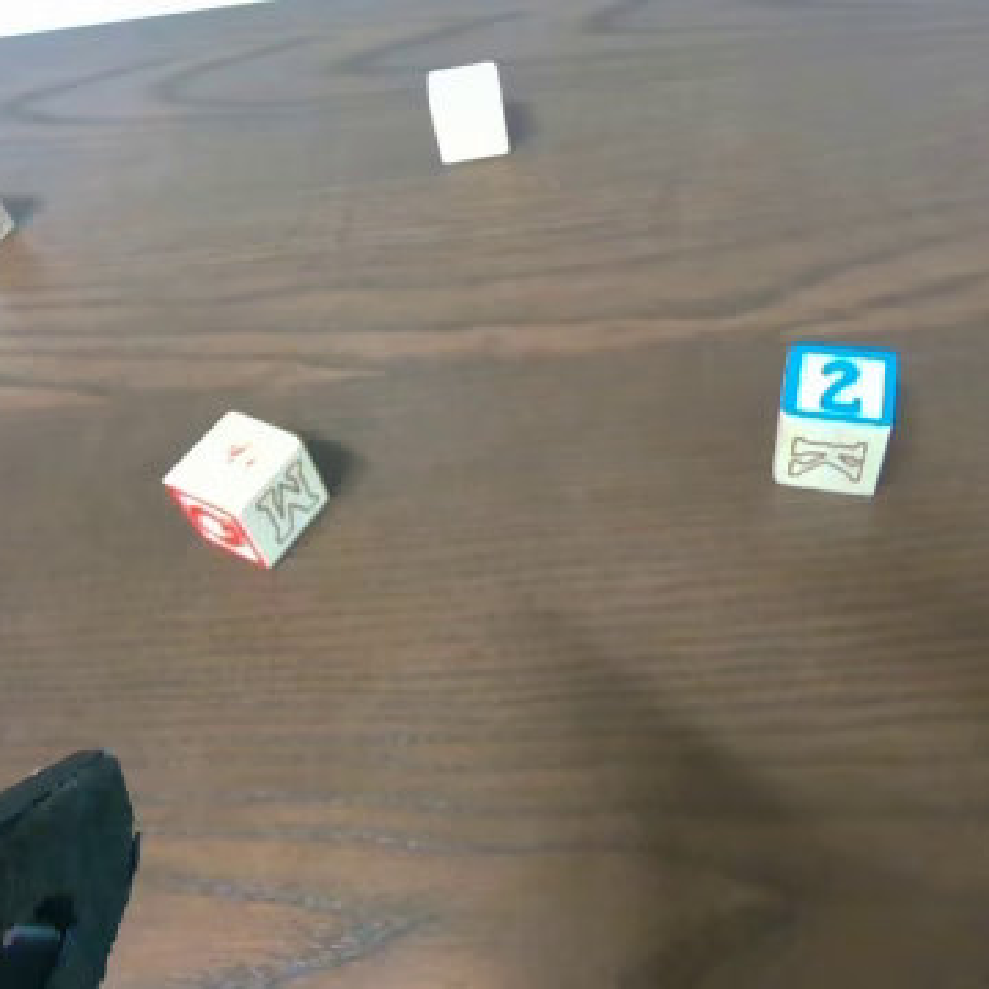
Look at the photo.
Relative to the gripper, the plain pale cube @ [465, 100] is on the left.
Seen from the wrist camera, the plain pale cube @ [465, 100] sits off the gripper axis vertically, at 65 mm up.
